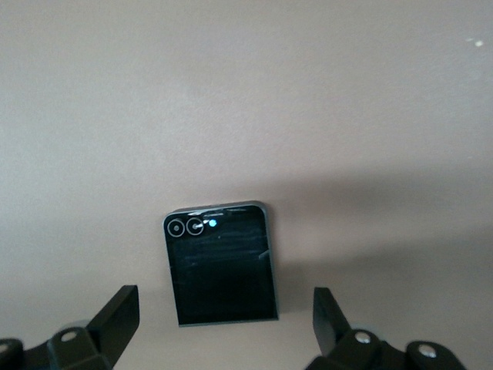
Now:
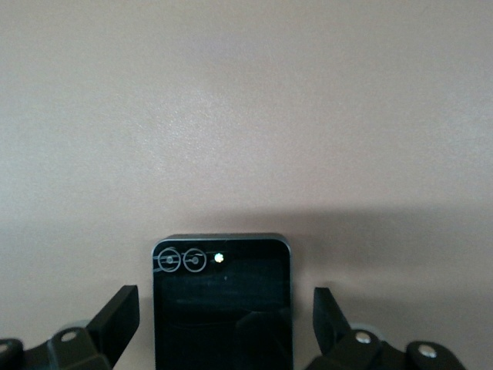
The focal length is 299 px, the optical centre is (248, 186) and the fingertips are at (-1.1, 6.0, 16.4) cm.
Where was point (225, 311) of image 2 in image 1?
[223, 262]
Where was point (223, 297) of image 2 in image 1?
[219, 251]
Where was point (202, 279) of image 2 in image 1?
[202, 239]
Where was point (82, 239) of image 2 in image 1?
[108, 220]
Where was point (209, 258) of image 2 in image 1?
[205, 224]
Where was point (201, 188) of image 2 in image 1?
[194, 171]
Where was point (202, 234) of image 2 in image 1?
[198, 207]
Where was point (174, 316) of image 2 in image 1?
[185, 268]
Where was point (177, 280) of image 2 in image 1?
[184, 243]
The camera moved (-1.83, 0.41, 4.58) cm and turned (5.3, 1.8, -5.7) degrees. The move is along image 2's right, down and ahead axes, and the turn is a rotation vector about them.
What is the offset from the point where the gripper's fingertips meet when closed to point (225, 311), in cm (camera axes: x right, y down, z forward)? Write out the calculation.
Match in image 1: (223, 262)
Lens distortion: small
Corrected for the turn = (223, 262) rotated by (-5.3, -1.8, 5.7) degrees = (204, 289)
Parallax in y = 289 - 311 = -22 px
Pixels from centre = 289 - 186 = 103 px
Depth = (focal length × move down - pixels from centre × move ahead) / parallax = (299 × 0.41 - 103 × 4.58) / (-22) = (122.59 - 471.74) / (-22) = -349.15 / (-22) = 15.9 cm
Right of the camera = (x - centre x) × depth / focal length = (225 - 248) × 15.9 / 299 = -1.2 cm
Down from the camera = (y - centre y) × depth / focal length = (311 - 186) × 15.9 / 299 = 6.6 cm
From the fingertips = (right, down, depth) - fingertips = (-1.2, 6.6, 15.9) - (-1.1, 6.0, 16.4) = (-0.1, 0.6, -0.5) cm
Would the fingertips close on that exact spot? yes
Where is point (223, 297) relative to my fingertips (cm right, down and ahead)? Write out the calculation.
Match in image 1: (219, 251)
Lens distortion: small
Corrected for the turn = (219, 251) rotated by (-5.3, -1.8, 5.7) degrees = (201, 277)
Parallax in x = 201 - 223 = -22 px
Pixels from centre = 201 - 248 = -47 px
Depth = (focal length × move right - pixels from centre × move ahead) / parallax = (299 × (-1.83) - (-47) × 4.58) / (-22) = (-547.17 - (-215.26)) / (-22) = -331.91 / (-22) = 15.1 cm
Right of the camera = (x - centre x) × depth / focal length = (223 - 248) × 15.1 / 299 = -1.3 cm
Down from the camera = (y - centre y) × depth / focal length = (297 - 186) × 15.1 / 299 = 5.6 cm
From the fingertips = (right, down, depth) - fingertips = (-1.3, 5.6, 15.1) - (-1.1, 6.0, 16.4) = (-0.2, -0.4, -1.3) cm
Would the fingertips close on that exact spot? yes
